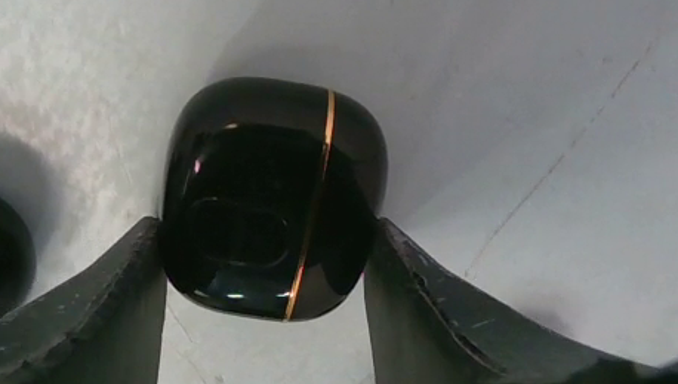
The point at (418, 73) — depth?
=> About 135 millimeters.
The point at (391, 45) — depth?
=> About 131 millimeters.
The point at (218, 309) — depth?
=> About 134 millimeters.
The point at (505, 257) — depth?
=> About 163 millimeters.
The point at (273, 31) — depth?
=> About 126 millimeters.
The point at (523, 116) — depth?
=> About 143 millimeters.
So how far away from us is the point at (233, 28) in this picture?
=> About 125 millimeters.
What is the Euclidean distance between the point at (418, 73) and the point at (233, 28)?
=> About 40 millimeters.
